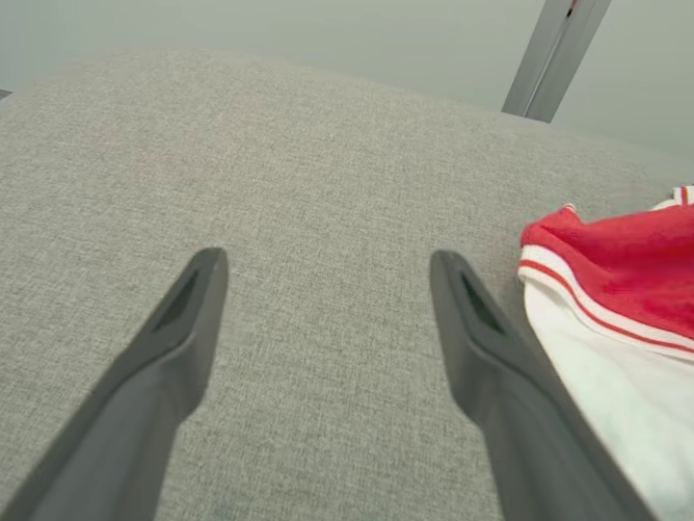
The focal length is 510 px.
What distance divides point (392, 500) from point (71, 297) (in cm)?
14.3

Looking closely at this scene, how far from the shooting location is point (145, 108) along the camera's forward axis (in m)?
0.316

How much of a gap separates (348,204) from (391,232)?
0.029 m

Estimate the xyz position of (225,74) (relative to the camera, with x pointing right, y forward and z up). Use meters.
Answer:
(-0.093, 0.378, 0.143)

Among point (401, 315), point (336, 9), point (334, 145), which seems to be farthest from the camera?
point (336, 9)

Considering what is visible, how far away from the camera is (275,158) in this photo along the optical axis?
289 millimetres

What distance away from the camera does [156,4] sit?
70.0 cm

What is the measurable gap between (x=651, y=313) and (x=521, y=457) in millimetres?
202

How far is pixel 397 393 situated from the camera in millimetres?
192

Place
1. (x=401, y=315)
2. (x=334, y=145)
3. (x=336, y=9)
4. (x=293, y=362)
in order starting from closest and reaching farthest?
(x=293, y=362) < (x=401, y=315) < (x=334, y=145) < (x=336, y=9)

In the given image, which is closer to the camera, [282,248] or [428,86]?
[282,248]

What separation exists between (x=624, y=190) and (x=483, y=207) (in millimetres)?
113

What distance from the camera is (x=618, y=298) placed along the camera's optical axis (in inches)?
9.48

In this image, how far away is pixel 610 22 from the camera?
635 mm

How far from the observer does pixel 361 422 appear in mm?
182

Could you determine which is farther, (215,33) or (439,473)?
(215,33)

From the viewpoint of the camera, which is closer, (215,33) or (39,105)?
(39,105)

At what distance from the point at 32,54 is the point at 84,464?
937 mm

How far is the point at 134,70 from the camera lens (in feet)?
1.195

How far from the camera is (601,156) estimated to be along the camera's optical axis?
14.71 inches

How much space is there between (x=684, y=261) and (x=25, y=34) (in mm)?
917

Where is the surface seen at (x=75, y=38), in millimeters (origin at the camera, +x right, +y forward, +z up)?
(-426, 750, 348)

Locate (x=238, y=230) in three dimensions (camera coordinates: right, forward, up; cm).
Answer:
(-5.2, 23.9, 1.5)
